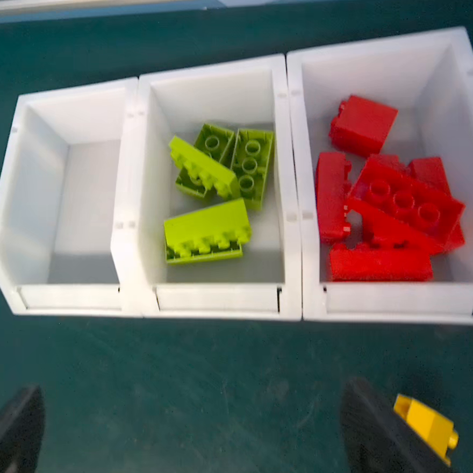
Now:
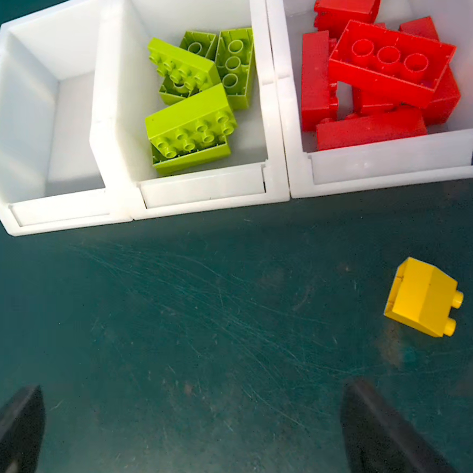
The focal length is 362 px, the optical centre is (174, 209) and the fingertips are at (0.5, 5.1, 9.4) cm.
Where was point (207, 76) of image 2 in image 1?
[228, 187]
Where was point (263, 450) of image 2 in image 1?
out of view
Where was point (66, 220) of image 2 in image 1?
[75, 308]
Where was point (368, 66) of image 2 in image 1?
[384, 208]
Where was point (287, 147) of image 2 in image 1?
[305, 277]
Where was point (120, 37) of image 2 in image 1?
[145, 137]
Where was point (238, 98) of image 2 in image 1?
[254, 203]
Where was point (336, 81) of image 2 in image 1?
[350, 208]
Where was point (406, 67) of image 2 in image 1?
[419, 216]
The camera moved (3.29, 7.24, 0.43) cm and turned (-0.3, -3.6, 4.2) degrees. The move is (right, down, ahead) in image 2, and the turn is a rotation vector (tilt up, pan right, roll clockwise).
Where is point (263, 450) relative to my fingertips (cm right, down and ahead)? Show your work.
In image 1: out of view, so can't triangulate
Estimated depth ~ 23.2 cm
Right of the camera ~ 5.7 cm
Down from the camera ~ 14.4 cm
From the fingertips = (right, down, depth) - fingertips = (5.7, 14.4, 23.2) - (0.5, 5.1, 9.4) = (5.2, 9.3, 13.8) cm
Between the fingers? no
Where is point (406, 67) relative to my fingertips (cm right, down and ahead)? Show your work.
In image 1: (419, 216)
Lens distortion: small, but non-square pixels can throw off triangulation
Estimated depth ~ 22.4 cm
Right of the camera ~ 14.4 cm
Down from the camera ~ -8.2 cm
From the fingertips = (right, down, depth) - fingertips = (14.4, -8.2, 22.4) - (0.5, 5.1, 9.4) = (13.9, -13.3, 13.0) cm
Between the fingers? no
